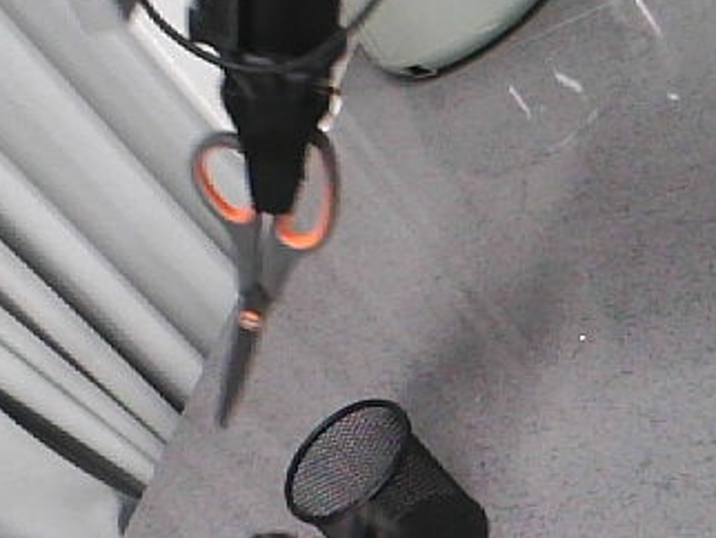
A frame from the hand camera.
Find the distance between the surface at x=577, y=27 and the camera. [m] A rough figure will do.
1.10 m
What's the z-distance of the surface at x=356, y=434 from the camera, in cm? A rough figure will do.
67 cm
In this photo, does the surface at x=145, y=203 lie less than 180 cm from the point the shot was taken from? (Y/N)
Y
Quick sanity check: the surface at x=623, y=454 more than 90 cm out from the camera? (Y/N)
N
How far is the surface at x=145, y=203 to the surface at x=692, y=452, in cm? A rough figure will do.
61 cm
